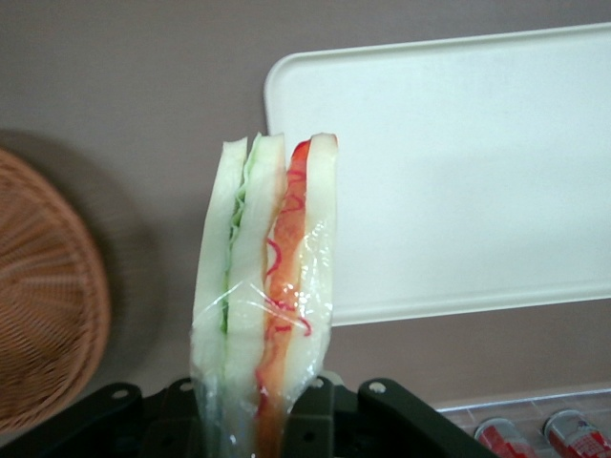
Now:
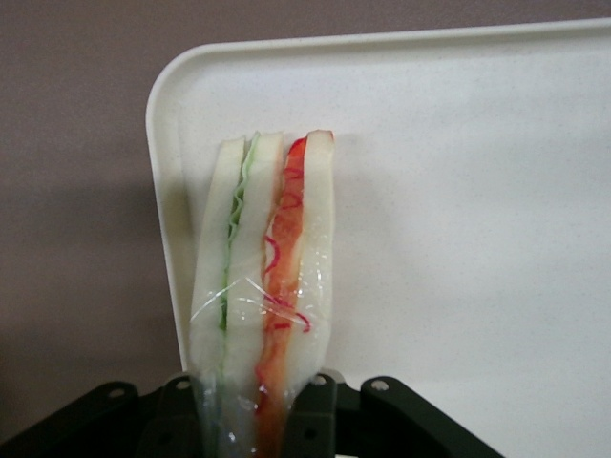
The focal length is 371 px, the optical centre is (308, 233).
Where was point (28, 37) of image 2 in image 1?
[200, 53]
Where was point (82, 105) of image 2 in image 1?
[226, 86]
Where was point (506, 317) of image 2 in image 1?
[450, 191]
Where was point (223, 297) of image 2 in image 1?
moved
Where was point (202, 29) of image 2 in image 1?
[289, 45]
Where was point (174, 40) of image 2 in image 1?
[275, 51]
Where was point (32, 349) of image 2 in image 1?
[190, 227]
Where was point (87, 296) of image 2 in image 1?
hidden
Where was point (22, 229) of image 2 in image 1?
[189, 156]
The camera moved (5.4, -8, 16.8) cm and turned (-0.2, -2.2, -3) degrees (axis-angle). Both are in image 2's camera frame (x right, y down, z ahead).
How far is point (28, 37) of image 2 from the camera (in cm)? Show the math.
In image 1: (200, 53)
Lens distortion: small
Corrected for the turn = (200, 53) rotated by (0.2, 2.2, 3) degrees = (225, 48)
Parallax in x = 225 − 28 = 197 px
Pixels from centre = 225 − 308 = -83 px
Depth = (focal length × move right − pixels from centre × move ahead) / parallax = (371 × 5.4 − (-83) × 16.8) / 197 = (2003.4 − (-1394.4)) / 197 = 3397.8 / 197 = 17.2 cm
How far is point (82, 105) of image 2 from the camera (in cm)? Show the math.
In image 1: (226, 86)
Lens distortion: small
Corrected for the turn = (226, 86) rotated by (0.2, 2.2, 3) degrees = (248, 82)
Parallax in x = 248 − 82 = 166 px
Pixels from centre = 248 − 308 = -60 px
Depth = (focal length × move right − pixels from centre × move ahead) / parallax = (371 × 5.4 − (-60) × 16.8) / 166 = (2003.4 − (-1008)) / 166 = 3011.4 / 166 = 18.1 cm
